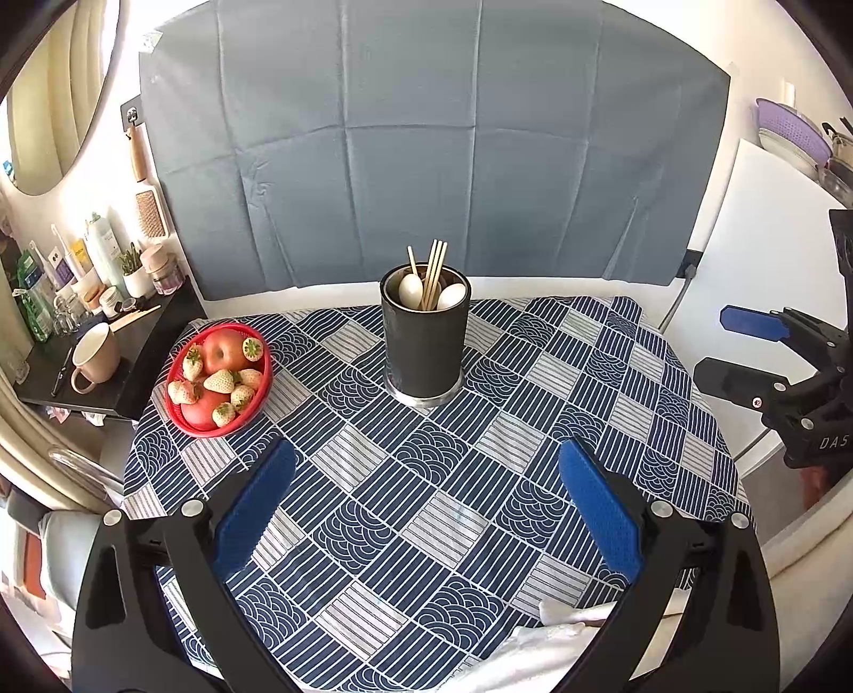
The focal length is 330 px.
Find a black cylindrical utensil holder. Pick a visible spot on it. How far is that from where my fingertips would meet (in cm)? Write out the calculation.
Where the fingertips would meet: at (424, 432), depth ≈ 13.1 cm
Black cylindrical utensil holder: at (425, 343), depth ≈ 37.2 cm
Forward = object depth - fingertip depth = 37.2 - 13.1 = 24.1 cm
Right of the fingertips ≈ 0.0 cm
Down from the fingertips ≈ -3.9 cm
Total distance = sqrt(forward^2 + right^2 + down^2) = sqrt(24.1^2 + 0.0^2 + (-3.9)^2) = 24.4 cm
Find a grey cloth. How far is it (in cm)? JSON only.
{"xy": [549, 138], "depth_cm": 44.7}
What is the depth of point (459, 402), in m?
0.456
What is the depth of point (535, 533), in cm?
32.3
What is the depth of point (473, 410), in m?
0.447
